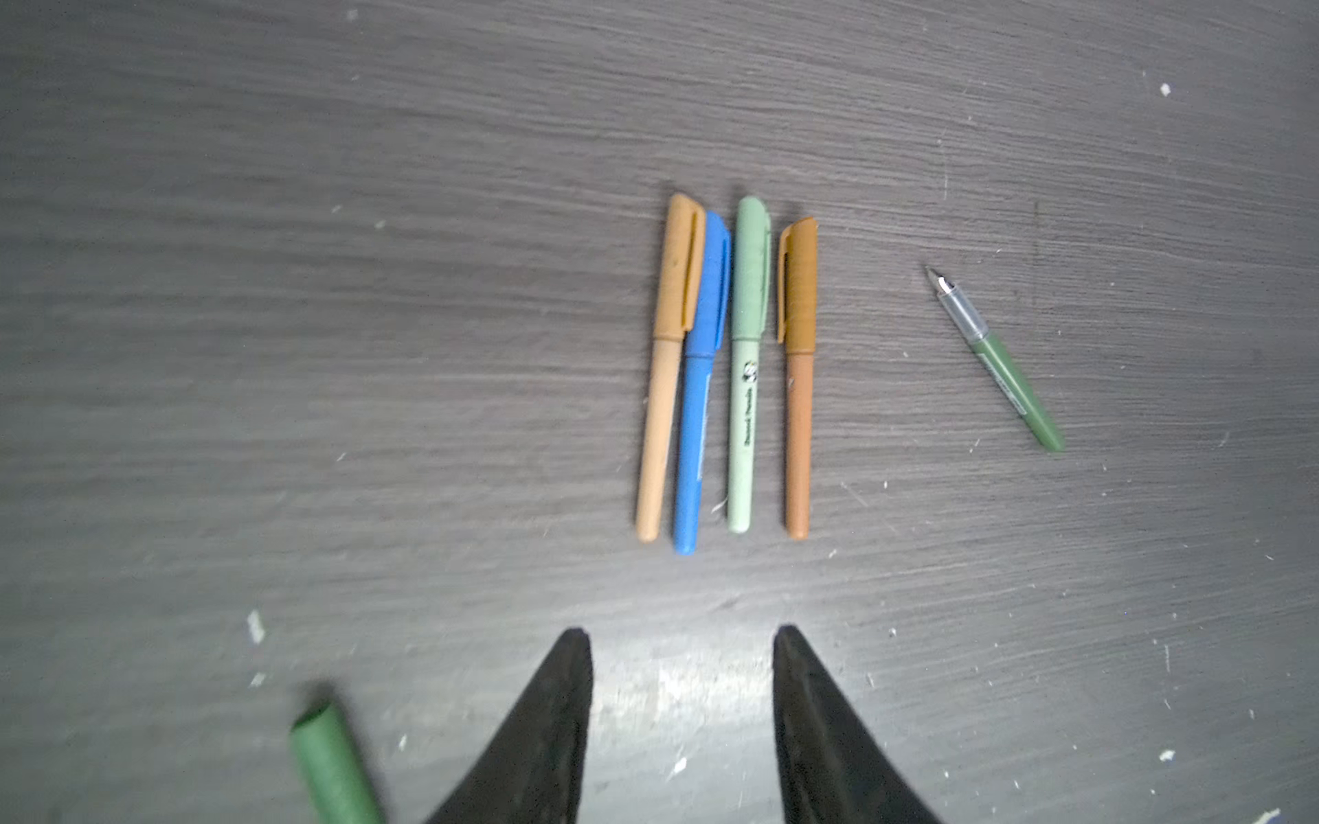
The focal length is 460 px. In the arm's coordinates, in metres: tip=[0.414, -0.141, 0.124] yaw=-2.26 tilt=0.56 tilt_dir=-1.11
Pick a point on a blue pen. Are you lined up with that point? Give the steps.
Blue pen: pixel (712, 299)
Spot straight below the gripper: (608, 531)
Gap right in the picture ≈ 0.042 m
Gap up in the picture ≈ 0.093 m
Picture right, in the arm's axes = (cos(yaw), sin(yaw)) = (cos(-2.26), sin(-2.26)) = (-0.636, -0.772)
Picture up, in the arm's axes = (-sin(yaw), cos(yaw)) = (0.772, -0.636)
Move = gap right * picture right + gap up * picture up = 0.042 * (-0.636, -0.772) + 0.093 * (0.772, -0.636) = (0.045, -0.092) m
Target = tip + move = (0.414, -0.141) + (0.045, -0.092) = (0.459, -0.233) m
Length of the move = sqrt(0.045^2 + (-0.092)^2) = 0.102 m
Lined up (within 0.02 m)? 0.102 >= 0.02, so no
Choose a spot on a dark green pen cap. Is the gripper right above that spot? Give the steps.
Dark green pen cap: pixel (318, 739)
Spot straight below the gripper: (608, 531)
Gap right in the picture ≈ -0.104 m
Gap up in the picture ≈ -0.062 m
Picture right, in the arm's axes = (cos(yaw), sin(yaw)) = (cos(-2.26), sin(-2.26)) = (-0.636, -0.772)
Picture up, in the arm's axes = (-sin(yaw), cos(yaw)) = (0.772, -0.636)
Move = gap right * picture right + gap up * picture up = -0.104 * (-0.636, -0.772) + (-0.062) * (0.772, -0.636) = (0.018, 0.120) m
Target = tip + move = (0.414, -0.141) + (0.018, 0.120) = (0.432, -0.021) m
Length of the move = sqrt(0.018^2 + 0.120^2) = 0.121 m
Lined up (within 0.02 m)? 0.121 >= 0.02, so no
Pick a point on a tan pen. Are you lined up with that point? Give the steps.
Tan pen: pixel (684, 233)
Spot straight below the gripper: (608, 531)
Gap right in the picture ≈ 0.029 m
Gap up in the picture ≈ 0.117 m
Picture right, in the arm's axes = (cos(yaw), sin(yaw)) = (cos(-2.26), sin(-2.26)) = (-0.636, -0.772)
Picture up, in the arm's axes = (-sin(yaw), cos(yaw)) = (0.772, -0.636)
Move = gap right * picture right + gap up * picture up = 0.029 * (-0.636, -0.772) + 0.117 * (0.772, -0.636) = (0.072, -0.097) m
Target = tip + move = (0.414, -0.141) + (0.072, -0.097) = (0.486, -0.238) m
Length of the move = sqrt(0.072^2 + (-0.097)^2) = 0.121 m
Lined up (within 0.02 m)? 0.121 >= 0.02, so no
